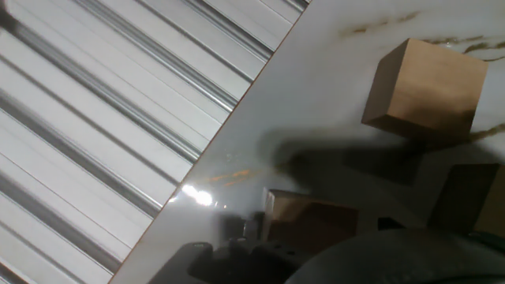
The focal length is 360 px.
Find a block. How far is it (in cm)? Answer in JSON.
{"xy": [428, 81], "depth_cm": 21.1}
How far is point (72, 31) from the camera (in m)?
0.253
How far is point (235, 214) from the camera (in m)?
0.247
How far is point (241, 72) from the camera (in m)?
0.257
